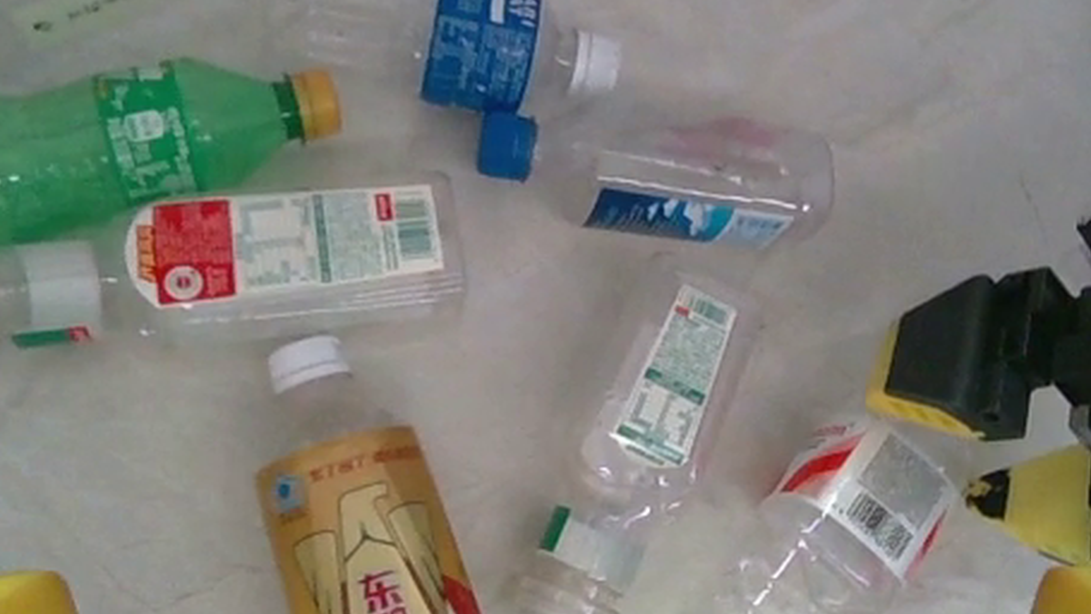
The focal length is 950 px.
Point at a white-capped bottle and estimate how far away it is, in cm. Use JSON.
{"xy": [672, 365], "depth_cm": 38.2}
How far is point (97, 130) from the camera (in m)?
0.362
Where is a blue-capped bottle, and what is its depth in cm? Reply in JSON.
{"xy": [737, 181], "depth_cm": 42.1}
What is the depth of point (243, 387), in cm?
40.3
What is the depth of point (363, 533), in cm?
33.4
